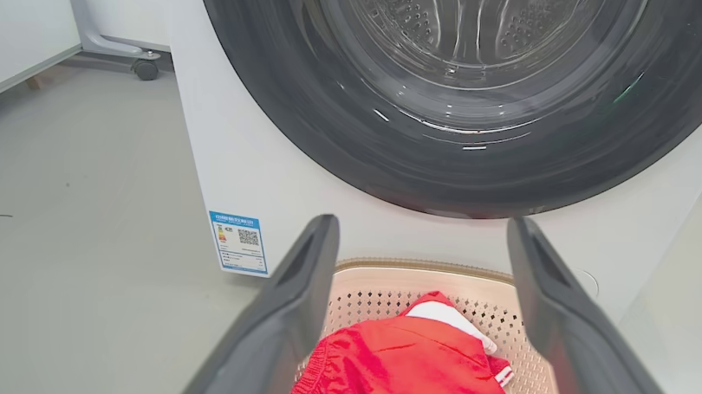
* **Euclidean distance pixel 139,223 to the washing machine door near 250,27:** 47.5 cm
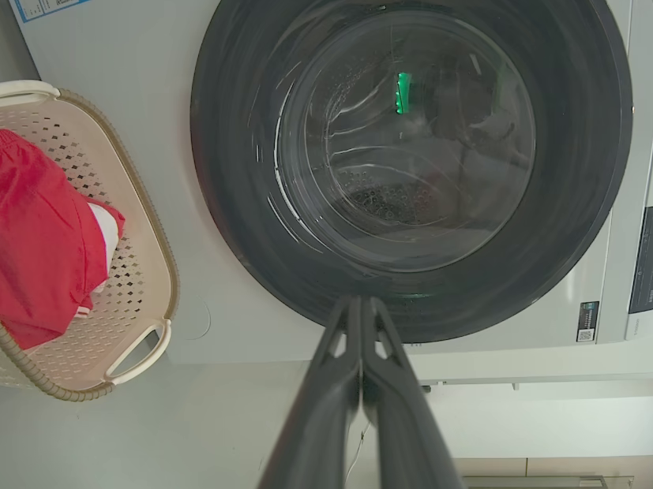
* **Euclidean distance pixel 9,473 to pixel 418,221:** 54.6 cm
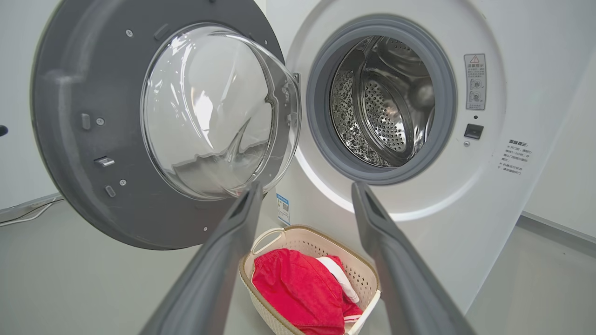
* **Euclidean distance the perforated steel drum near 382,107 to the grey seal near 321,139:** 36.0 cm
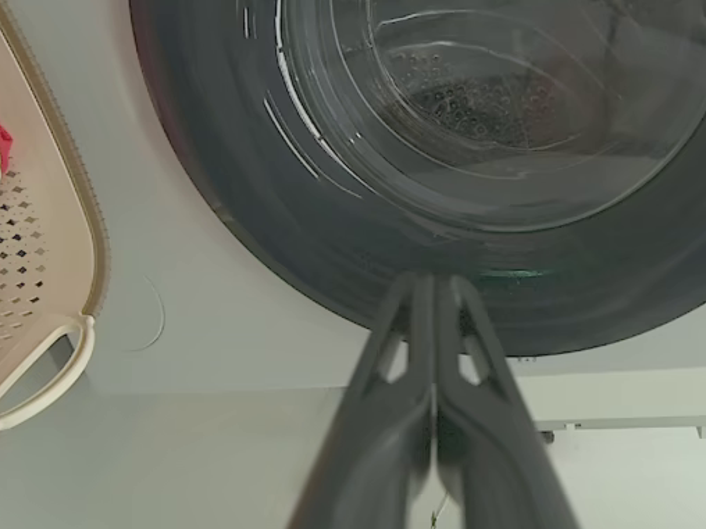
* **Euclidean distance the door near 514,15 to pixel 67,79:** 32.0 cm
